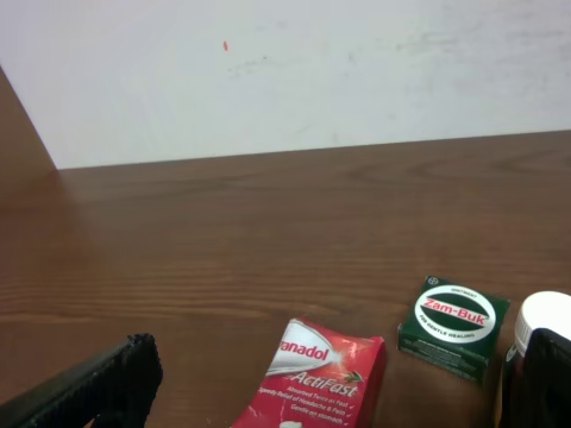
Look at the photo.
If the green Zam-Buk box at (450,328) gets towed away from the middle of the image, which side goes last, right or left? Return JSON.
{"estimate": "left"}
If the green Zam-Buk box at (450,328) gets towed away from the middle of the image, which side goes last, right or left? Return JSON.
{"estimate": "left"}
